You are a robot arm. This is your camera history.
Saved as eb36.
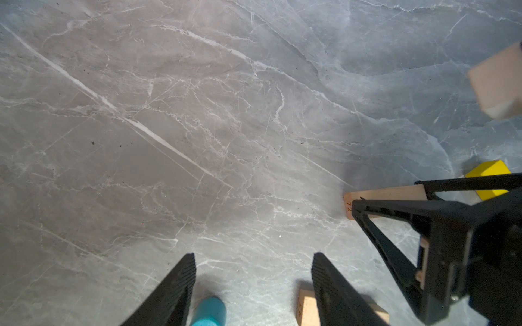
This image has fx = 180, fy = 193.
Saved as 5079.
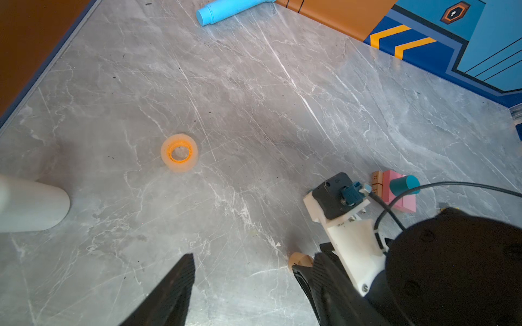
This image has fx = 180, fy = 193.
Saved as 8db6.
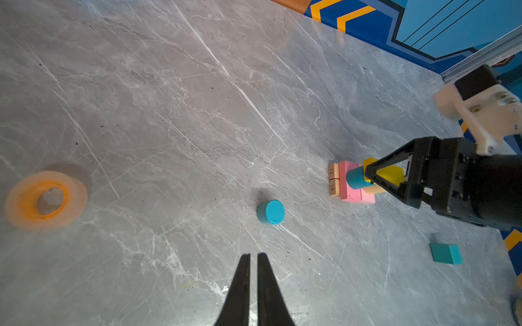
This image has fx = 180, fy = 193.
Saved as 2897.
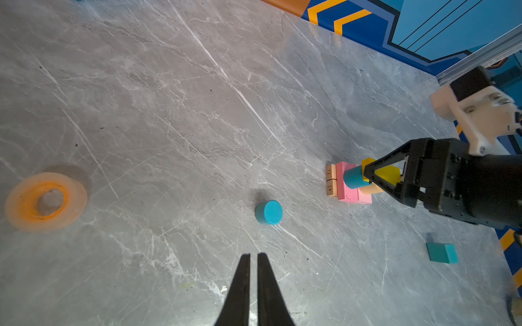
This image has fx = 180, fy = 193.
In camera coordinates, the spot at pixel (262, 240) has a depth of 25.1 centimetres.
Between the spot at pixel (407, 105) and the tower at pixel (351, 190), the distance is 37.6 centimetres.
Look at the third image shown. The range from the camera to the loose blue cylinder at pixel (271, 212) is 23.2 centimetres.
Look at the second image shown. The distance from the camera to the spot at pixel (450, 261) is 8.6 centimetres.
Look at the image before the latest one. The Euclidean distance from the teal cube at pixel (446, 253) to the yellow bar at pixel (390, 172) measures 24.3 centimetres.
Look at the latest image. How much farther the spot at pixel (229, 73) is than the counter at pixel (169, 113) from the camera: 5.7 centimetres.
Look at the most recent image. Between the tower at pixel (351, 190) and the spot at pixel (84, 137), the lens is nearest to the spot at pixel (84, 137).
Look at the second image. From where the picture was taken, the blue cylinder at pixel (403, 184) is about 30.7 centimetres away.
